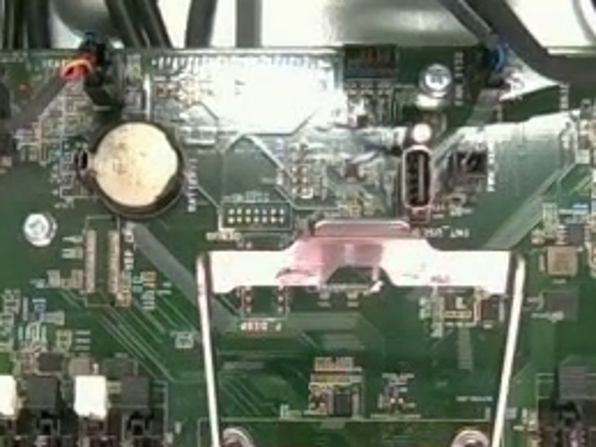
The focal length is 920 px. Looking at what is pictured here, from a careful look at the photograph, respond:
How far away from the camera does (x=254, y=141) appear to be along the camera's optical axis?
0.733ft

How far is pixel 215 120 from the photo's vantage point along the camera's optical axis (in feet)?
0.738

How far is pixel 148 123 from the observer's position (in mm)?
219

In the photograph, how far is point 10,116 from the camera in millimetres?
225

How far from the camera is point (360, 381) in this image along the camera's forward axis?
21.1 cm

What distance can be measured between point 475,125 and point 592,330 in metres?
0.056

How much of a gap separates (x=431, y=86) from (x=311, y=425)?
0.085m

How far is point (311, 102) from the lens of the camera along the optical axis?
0.739 feet

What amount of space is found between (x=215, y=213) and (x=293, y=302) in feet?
0.093

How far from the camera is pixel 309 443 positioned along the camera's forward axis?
0.209m

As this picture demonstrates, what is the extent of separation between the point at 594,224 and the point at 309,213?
0.222 feet

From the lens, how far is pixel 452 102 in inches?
8.83

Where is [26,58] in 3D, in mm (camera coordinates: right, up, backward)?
(-66, 39, -230)

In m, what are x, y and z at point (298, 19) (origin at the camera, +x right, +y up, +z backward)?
(0.000, 0.052, -0.244)

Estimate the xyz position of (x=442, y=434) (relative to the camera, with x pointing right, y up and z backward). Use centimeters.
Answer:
(3.4, -4.9, -20.8)

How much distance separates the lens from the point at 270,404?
211mm

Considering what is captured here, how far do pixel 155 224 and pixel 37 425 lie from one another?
0.179 feet

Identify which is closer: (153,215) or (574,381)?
(574,381)

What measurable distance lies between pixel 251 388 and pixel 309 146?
0.059m
